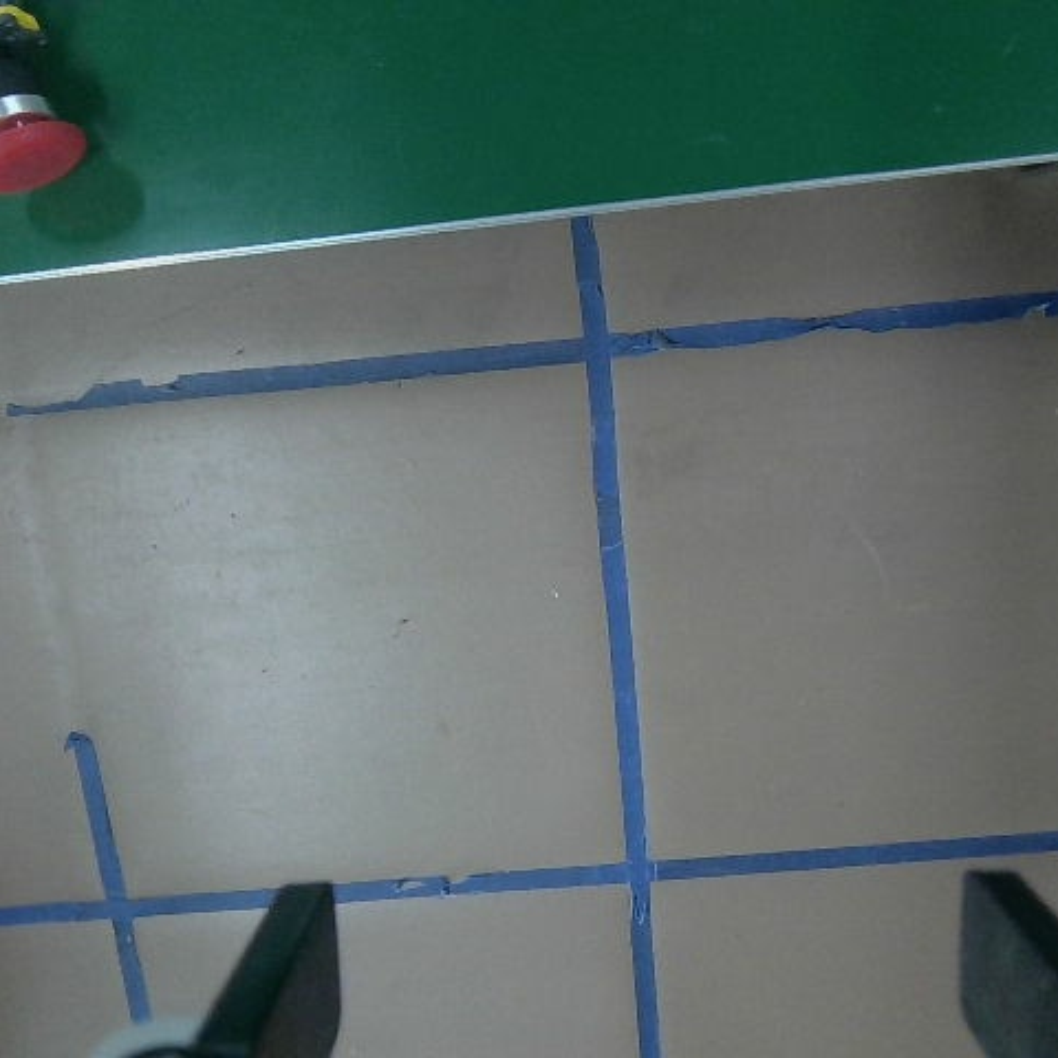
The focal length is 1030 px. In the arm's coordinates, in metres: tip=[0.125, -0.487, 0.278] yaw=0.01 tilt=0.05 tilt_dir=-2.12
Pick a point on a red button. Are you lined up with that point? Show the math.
Red button: pixel (20, 155)
Where the gripper would land: (614, 560)
Error right in the image: about -0.187 m
Error up in the image: about 0.154 m
Image right, in the arm's axes = (cos(yaw), sin(yaw)) = (cos(0.01), sin(0.01)) = (1.000, 0.010)
Image up, in the arm's axes = (-sin(yaw), cos(yaw)) = (-0.010, 1.000)
Move = error right * image right + error up * image up = -0.187 * (1.000, 0.010) + 0.154 * (-0.010, 1.000) = (-0.189, 0.152) m
Target = tip + move = (0.125, -0.487) + (-0.189, 0.152) = (-0.064, -0.335) m
Distance to move = sqrt((-0.189)^2 + 0.152^2) = 0.243 m
Lined up (within 0.02 m)? 0.243 >= 0.02, so no
